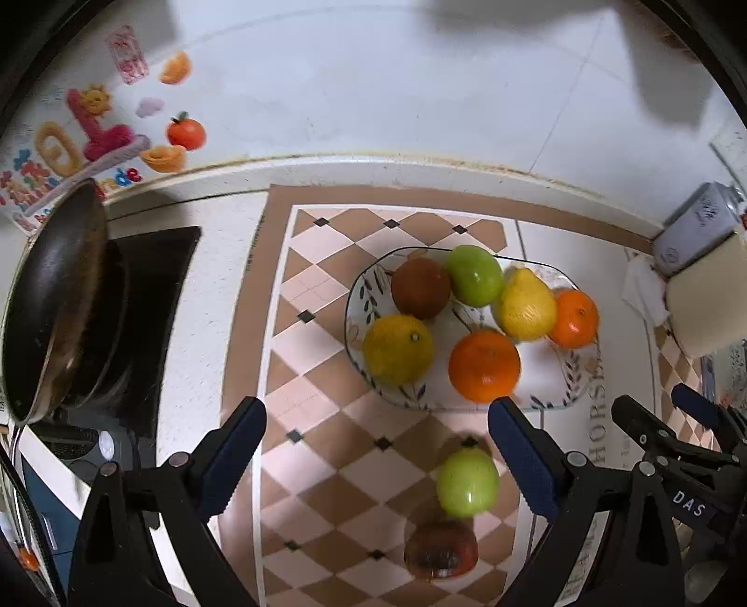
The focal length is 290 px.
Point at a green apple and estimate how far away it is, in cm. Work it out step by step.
Pixel: (474, 275)
Edge pixels: (466, 244), (484, 307)
Size in the image = sqrt((484 - 466)^2 + (307 - 244)^2) = 66 px
Real size ≈ 6.1 cm
Depth = focal length * real size / size in the image = 290 * 6.1 / 66 = 26.8 cm
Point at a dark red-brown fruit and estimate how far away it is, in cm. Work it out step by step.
Pixel: (420, 287)
Edge pixels: (398, 267), (445, 305)
Size in the image = sqrt((445 - 398)^2 + (305 - 267)^2) = 60 px
Real size ≈ 5.3 cm
Depth = focal length * real size / size in the image = 290 * 5.3 / 60 = 25.6 cm
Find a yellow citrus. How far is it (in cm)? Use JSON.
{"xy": [397, 348], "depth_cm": 21.6}
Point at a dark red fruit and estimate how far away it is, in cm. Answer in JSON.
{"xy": [441, 554], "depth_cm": 16.4}
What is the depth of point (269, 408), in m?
0.259
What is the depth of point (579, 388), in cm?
23.9
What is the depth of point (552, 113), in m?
0.213
